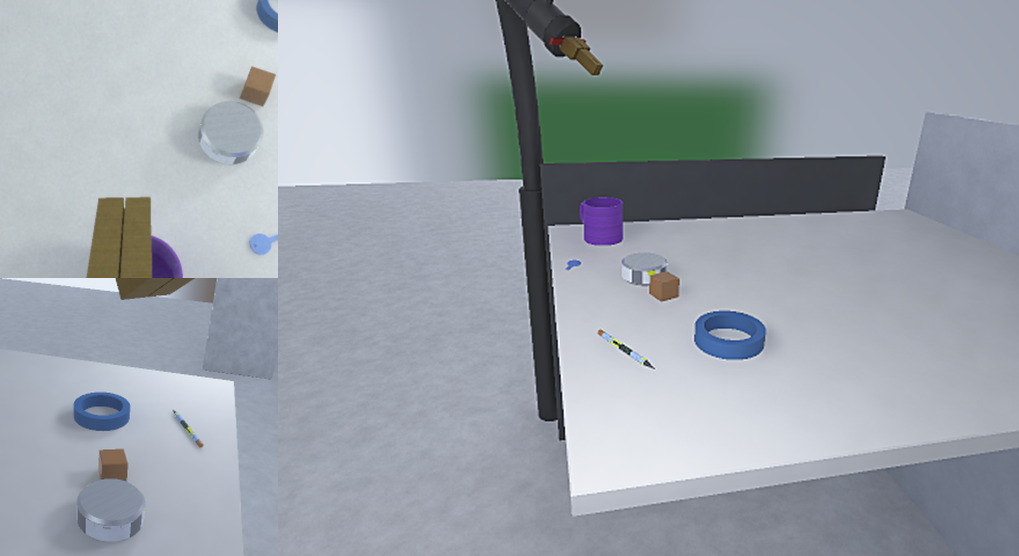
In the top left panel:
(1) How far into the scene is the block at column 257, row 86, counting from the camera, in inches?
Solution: 22.5 in.
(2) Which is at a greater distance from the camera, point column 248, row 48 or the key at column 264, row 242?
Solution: Point column 248, row 48 is the more distant one.
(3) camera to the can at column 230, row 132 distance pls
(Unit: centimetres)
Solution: The depth is 54.2 cm.
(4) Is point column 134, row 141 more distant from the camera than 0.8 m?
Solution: no
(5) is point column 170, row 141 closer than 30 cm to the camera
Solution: no
